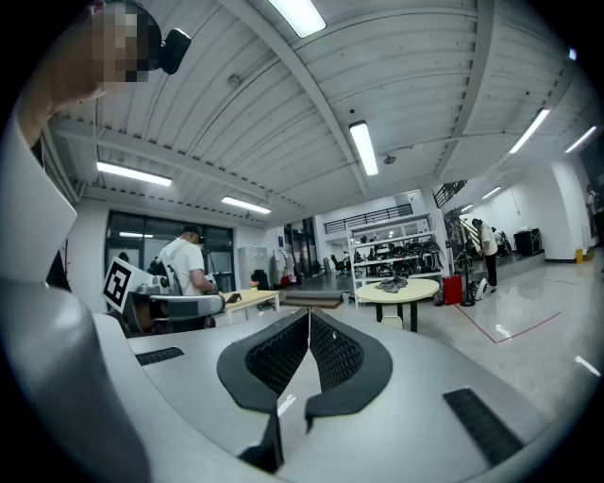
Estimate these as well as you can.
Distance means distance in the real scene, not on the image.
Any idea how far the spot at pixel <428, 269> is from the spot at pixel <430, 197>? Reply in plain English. Estimated: 1.70 meters.
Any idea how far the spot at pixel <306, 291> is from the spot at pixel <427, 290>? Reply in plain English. Estimated: 3.48 meters.
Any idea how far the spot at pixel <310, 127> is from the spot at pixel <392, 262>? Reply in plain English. Estimated: 3.17 meters.
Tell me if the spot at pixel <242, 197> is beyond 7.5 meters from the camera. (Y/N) N
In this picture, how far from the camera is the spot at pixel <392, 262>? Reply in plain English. It's roughly 3.04 meters from the lens.
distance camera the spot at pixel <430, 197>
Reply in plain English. 2.64 meters, roughly.
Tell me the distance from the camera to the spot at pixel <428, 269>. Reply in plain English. I'd say 2.30 meters.
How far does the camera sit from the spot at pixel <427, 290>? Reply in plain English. I'd say 1.11 meters.
